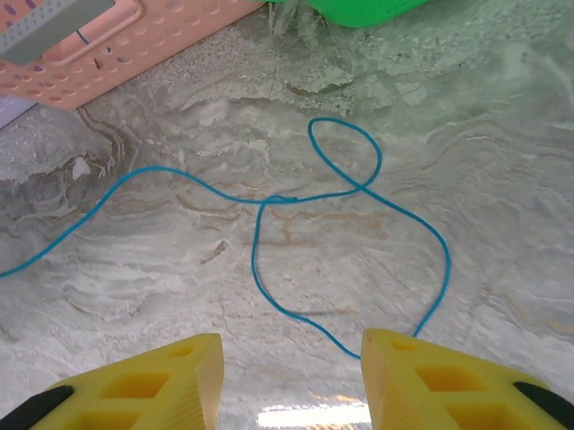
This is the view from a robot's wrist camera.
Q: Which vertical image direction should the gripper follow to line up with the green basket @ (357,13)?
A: up
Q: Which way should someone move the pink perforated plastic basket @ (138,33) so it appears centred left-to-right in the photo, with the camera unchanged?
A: right
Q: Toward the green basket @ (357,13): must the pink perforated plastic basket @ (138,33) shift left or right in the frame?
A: right
